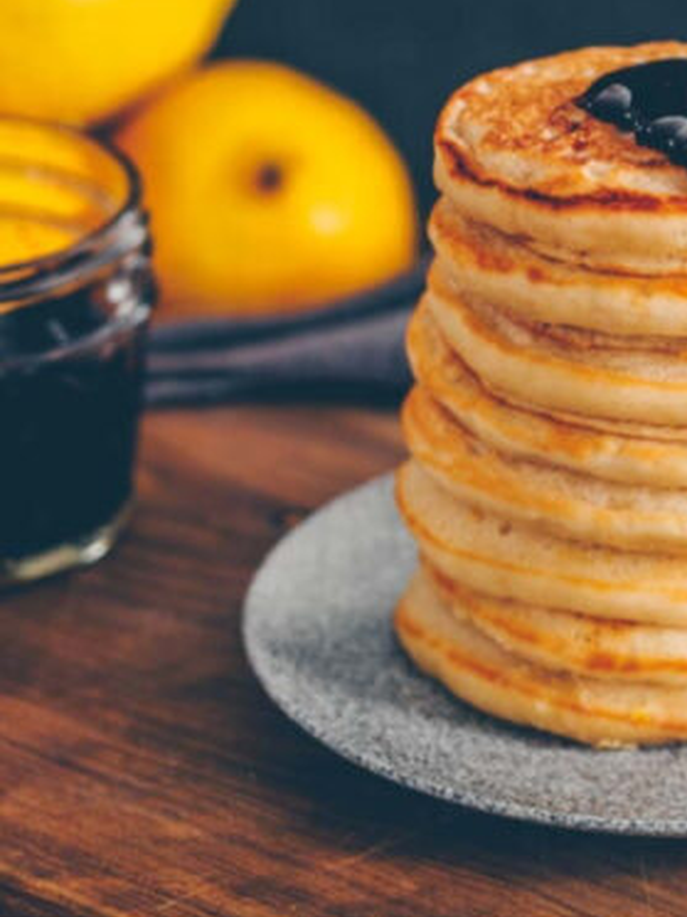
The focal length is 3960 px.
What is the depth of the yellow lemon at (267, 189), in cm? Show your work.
Edge pixels: (143, 189), (413, 190)
Real span ≈ 6.0 cm
Span in pixels = √((413 − 143)² + (190 − 189)²) = 270 px
Distance from the camera = focal length × real span ÷ span in pixels = 3960 × 6.0 ÷ 270 = 88.0 cm
